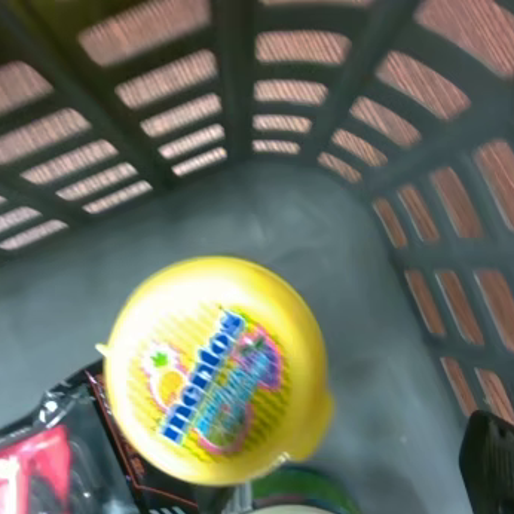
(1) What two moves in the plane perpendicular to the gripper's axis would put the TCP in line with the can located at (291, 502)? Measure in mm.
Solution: It's 27 millimeters right and 86 millimeters down in the gripper's frame.
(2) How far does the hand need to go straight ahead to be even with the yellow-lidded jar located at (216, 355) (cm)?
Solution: The yellow-lidded jar located at (216, 355): 2.2 centimeters.
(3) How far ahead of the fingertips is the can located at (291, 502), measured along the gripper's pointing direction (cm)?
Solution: Close to 5.2 centimeters.
